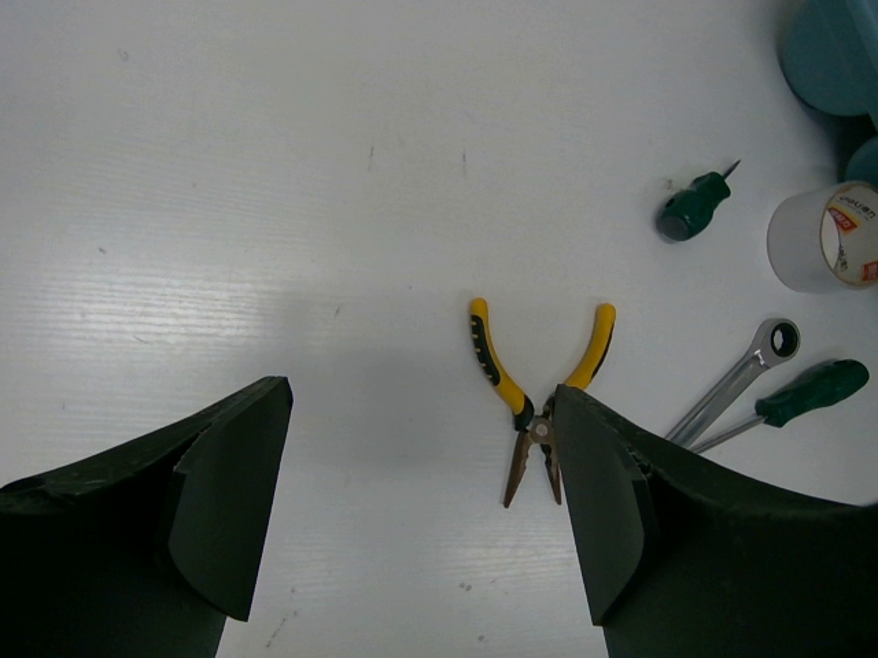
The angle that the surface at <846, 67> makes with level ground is 70 degrees.
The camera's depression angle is 74 degrees.
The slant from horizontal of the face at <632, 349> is 0 degrees.
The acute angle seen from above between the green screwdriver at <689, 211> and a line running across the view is 45 degrees.
